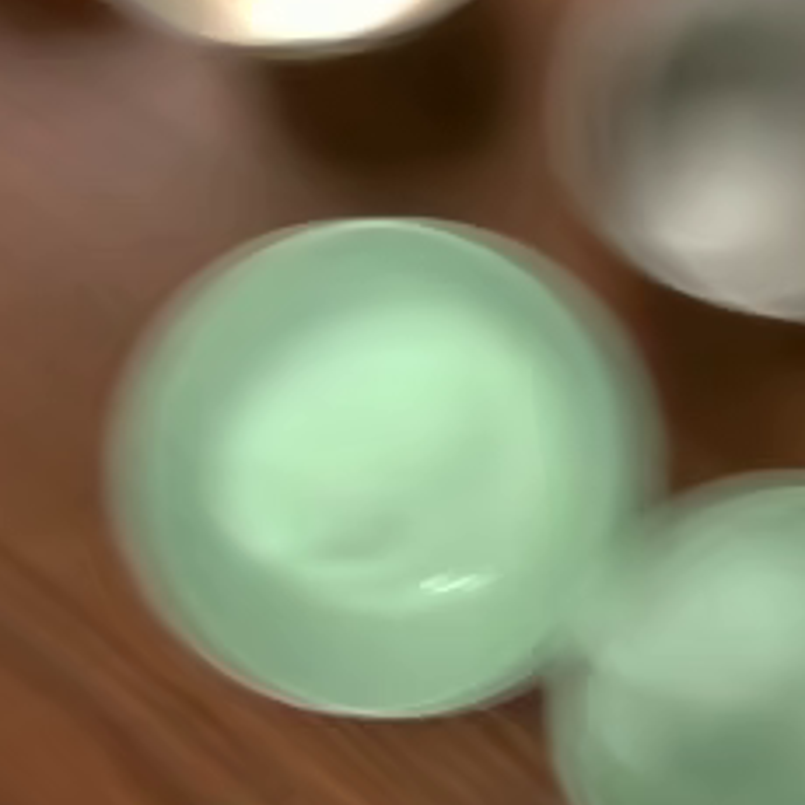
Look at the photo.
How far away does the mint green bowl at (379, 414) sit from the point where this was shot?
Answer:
I'd say 31.1 centimetres.
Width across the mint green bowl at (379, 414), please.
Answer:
Looks like 13.7 centimetres.
